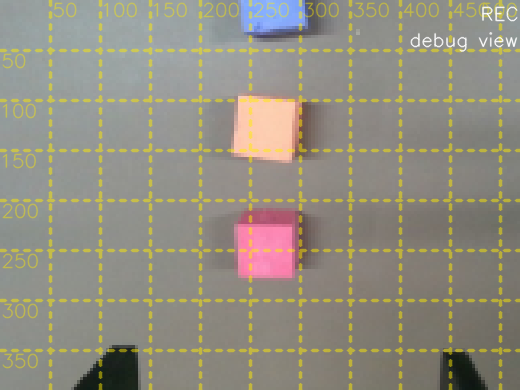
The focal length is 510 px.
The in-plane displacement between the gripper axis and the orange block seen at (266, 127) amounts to 4.4 centimetres left and 9.1 centimetres up.
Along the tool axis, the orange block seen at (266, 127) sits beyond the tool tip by 34.8 centimetres.
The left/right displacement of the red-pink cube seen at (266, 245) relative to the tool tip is 4.8 centimetres left.
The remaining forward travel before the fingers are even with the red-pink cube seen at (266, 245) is 36.9 centimetres.
